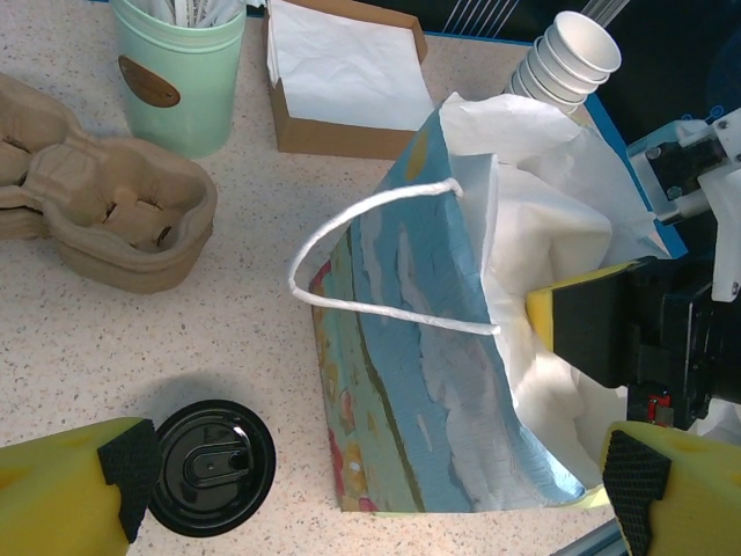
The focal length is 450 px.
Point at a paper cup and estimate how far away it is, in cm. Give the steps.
Location: (551, 83)
Edge pixels: (527, 56), (577, 102)
Apparent span = sqrt((577 - 527)**2 + (102 - 56)**2) = 68 px
Actual span ~ 7.8 cm
Distance from the camera = focal length * actual span / apparent span = 450 * 7.8 / 68 = 51.6 cm
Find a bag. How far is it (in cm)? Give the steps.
Location: (454, 414)
Edge pixels: (475, 102), (475, 511)
Apparent span = 511 - 102 = 409 px
Actual span ~ 20.3 cm
Distance from the camera = focal length * actual span / apparent span = 450 * 20.3 / 409 = 22.3 cm
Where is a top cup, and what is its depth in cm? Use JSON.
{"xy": [585, 46], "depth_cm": 49.9}
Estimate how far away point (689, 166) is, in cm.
18.3
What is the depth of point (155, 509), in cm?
30.3
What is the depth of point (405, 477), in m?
0.257
